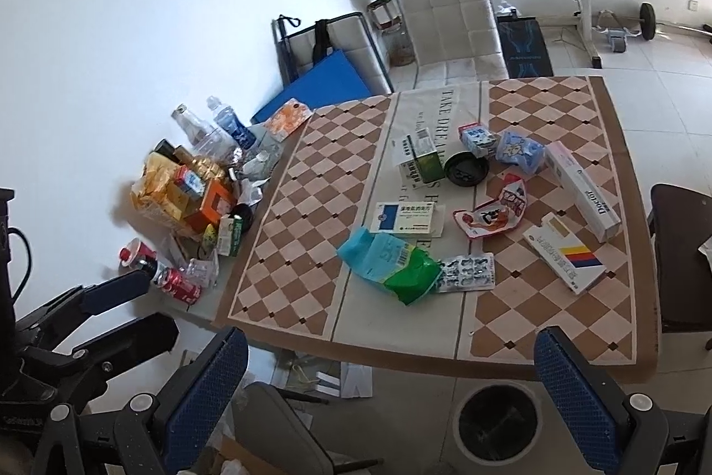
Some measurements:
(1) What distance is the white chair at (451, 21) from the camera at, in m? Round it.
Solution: 1.28
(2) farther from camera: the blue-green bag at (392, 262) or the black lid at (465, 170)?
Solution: black lid
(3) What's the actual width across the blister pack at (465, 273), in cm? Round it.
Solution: 6
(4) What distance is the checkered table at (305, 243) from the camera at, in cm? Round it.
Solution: 73
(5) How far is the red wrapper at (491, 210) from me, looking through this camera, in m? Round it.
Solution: 0.60
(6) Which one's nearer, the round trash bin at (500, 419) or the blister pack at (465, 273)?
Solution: blister pack
